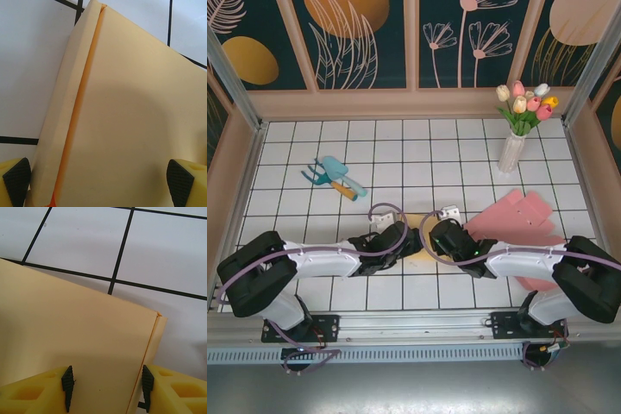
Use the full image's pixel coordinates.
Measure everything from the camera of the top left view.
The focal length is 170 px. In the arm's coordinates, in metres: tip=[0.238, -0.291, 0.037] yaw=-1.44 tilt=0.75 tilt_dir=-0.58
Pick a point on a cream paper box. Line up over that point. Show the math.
Cream paper box: at (144, 121)
Going straight down, the gripper lands at: (98, 166)
Offset right in the picture ≈ 0.022 m
Offset up in the picture ≈ 0.024 m
Picture right, in the arm's axes = (cos(yaw), sin(yaw)) = (cos(-1.44), sin(-1.44)) = (0.130, -0.991)
Picture up, in the arm's axes = (-sin(yaw), cos(yaw)) = (0.991, 0.130)
Move = offset right * picture right + offset up * picture up = 0.022 * (0.130, -0.991) + 0.024 * (0.991, 0.130) = (0.027, -0.019) m
Goal = tip + move = (0.238, -0.291) + (0.027, -0.019) = (0.265, -0.310) m
Distance to move = sqrt(0.027^2 + (-0.019)^2) = 0.033 m
Lined up before the move (within 0.02 m)? 0.033 >= 0.02, so no
